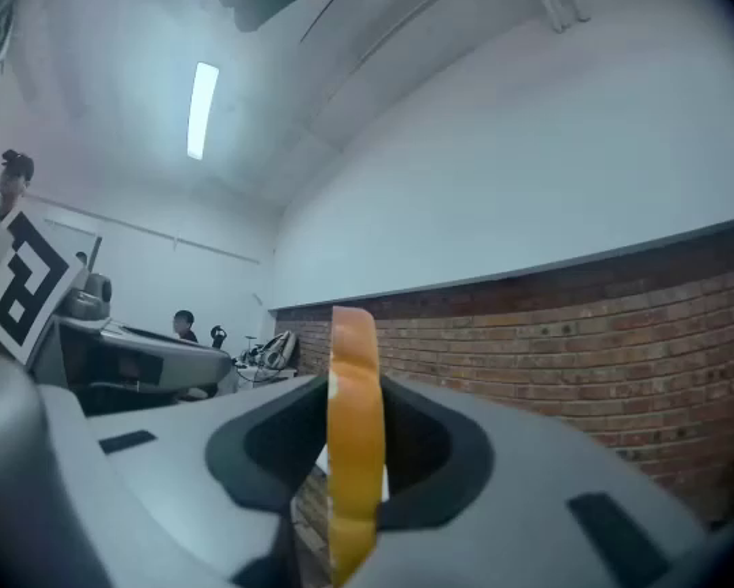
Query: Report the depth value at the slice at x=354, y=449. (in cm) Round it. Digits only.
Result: 8
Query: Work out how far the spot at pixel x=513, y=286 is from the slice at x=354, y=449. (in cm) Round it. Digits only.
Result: 93
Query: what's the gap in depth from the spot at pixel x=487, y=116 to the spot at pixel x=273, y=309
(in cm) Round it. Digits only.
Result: 186
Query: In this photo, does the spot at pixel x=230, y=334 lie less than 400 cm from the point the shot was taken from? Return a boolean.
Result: True
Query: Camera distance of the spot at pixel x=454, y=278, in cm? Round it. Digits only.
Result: 83
